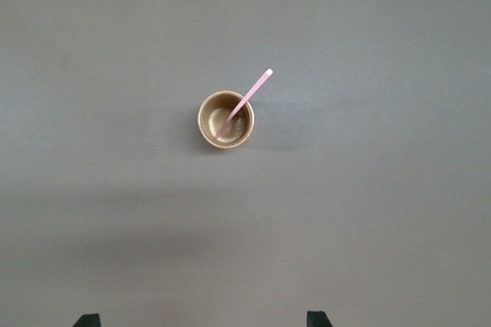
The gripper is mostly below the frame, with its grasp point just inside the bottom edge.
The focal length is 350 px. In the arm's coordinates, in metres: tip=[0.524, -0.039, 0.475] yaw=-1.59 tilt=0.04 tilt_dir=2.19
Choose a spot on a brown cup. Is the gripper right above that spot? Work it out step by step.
Brown cup: pixel (220, 104)
Where the gripper would land: (227, 187)
Offset right in the picture ≈ -0.008 m
Offset up in the picture ≈ 0.142 m
Picture right, in the arm's axes = (cos(yaw), sin(yaw)) = (cos(-1.59), sin(-1.59)) = (-0.019, -1.000)
Picture up, in the arm's axes = (-sin(yaw), cos(yaw)) = (1.000, -0.019)
Move = offset right * picture right + offset up * picture up = -0.008 * (-0.019, -1.000) + 0.142 * (1.000, -0.019) = (0.142, 0.005) m
New position = tip + move = (0.524, -0.039) + (0.142, 0.005) = (0.666, -0.034) m
Distance to move = sqrt(0.142^2 + 0.005^2) = 0.142 m
Lined up (within 0.02 m)? 0.142 >= 0.02, so no
